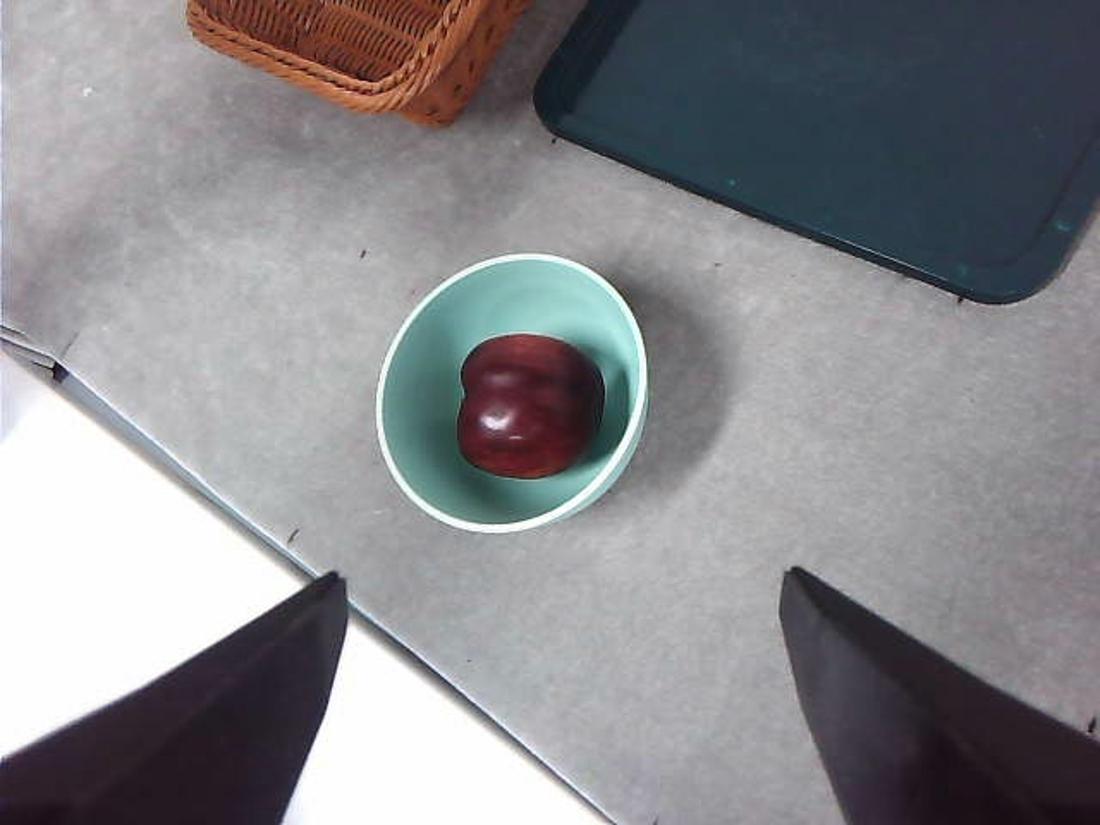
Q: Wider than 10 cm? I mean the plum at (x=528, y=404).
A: no
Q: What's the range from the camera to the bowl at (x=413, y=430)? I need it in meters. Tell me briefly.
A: The estimated depth of the bowl at (x=413, y=430) from the camera is 0.347 m.
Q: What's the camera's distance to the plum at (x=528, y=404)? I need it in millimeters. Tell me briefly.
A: Seen from the camera, the plum at (x=528, y=404) lies at a depth of 312 mm.
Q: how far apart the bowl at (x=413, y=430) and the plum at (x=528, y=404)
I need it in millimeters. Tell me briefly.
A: Going straight from the bowl at (x=413, y=430) to the plum at (x=528, y=404) covers 65 mm.
